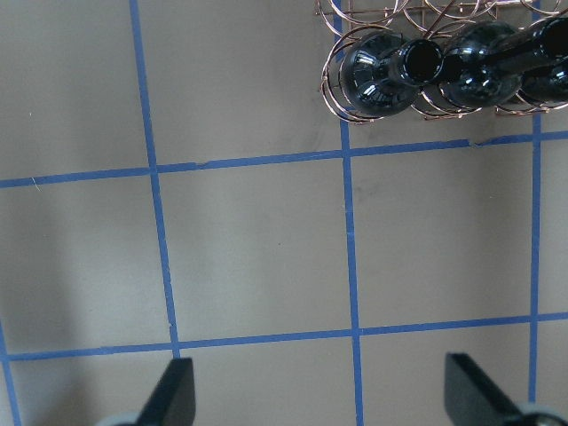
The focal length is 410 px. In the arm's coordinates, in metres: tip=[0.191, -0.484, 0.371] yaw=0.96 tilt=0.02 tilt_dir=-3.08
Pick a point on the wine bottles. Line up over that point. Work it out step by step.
Wine bottles: at (382, 74)
Spot straight below the gripper: (299, 229)
Offset right in the image ~ 0.063 m
Offset up in the image ~ 0.148 m
Image right, in the arm's axes = (cos(yaw), sin(yaw)) = (cos(0.96), sin(0.96)) = (0.574, 0.819)
Image up, in the arm's axes = (-sin(yaw), cos(yaw)) = (-0.819, 0.574)
Move = offset right * image right + offset up * image up = 0.063 * (0.574, 0.819) + 0.148 * (-0.819, 0.574) = (-0.085, 0.137) m
New position = tip + move = (0.191, -0.484) + (-0.085, 0.137) = (0.106, -0.347) m
Length of the move = sqrt((-0.085)**2 + 0.137**2) = 0.161 m
Lined up before moving (within 0.02 m)? 0.161 >= 0.02, so no
